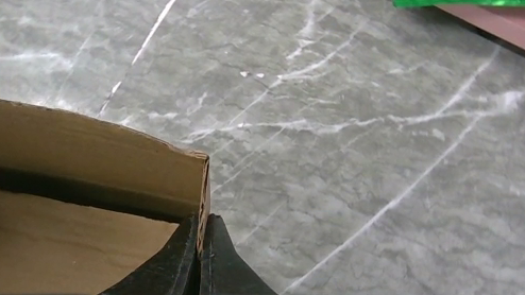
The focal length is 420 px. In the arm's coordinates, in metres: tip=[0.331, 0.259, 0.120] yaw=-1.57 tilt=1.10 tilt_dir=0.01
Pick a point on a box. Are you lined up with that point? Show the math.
Box: pixel (58, 202)
Where the gripper would land if it went straight down: (214, 243)
Offset right in the picture ≈ -0.055 m
Offset up in the picture ≈ 0.010 m
Picture right, in the arm's axes = (cos(yaw), sin(yaw)) = (cos(-1.57), sin(-1.57)) = (0.001, -1.000)
Picture up, in the arm's axes = (-sin(yaw), cos(yaw)) = (1.000, 0.001)
Move = offset right × picture right + offset up × picture up = -0.055 × (0.001, -1.000) + 0.010 × (1.000, 0.001) = (0.010, 0.055) m
Goal = tip + move = (0.331, 0.259) + (0.010, 0.055) = (0.341, 0.314) m
Distance to move = √(0.010² + 0.055²) = 0.056 m
Lined up (within 0.02 m)? 0.056 ≥ 0.02, so no
